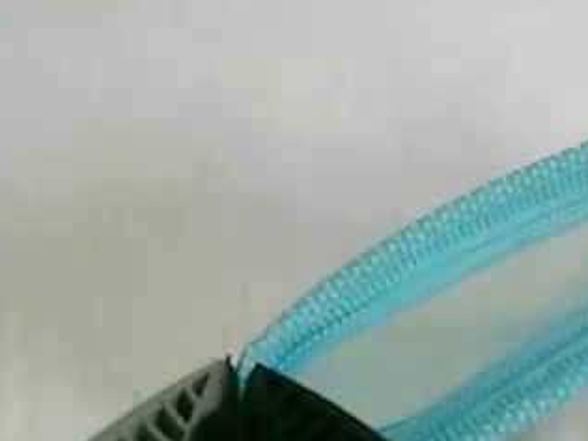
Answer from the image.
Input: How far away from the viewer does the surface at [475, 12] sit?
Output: 37.7cm
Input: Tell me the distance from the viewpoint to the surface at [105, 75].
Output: 36.6cm
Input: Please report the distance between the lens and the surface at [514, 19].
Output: 37.6cm
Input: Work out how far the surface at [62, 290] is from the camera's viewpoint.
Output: 33.3cm
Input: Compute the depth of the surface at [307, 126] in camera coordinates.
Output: 35.8cm
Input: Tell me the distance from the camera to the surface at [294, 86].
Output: 36.4cm
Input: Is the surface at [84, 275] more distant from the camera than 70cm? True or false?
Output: false
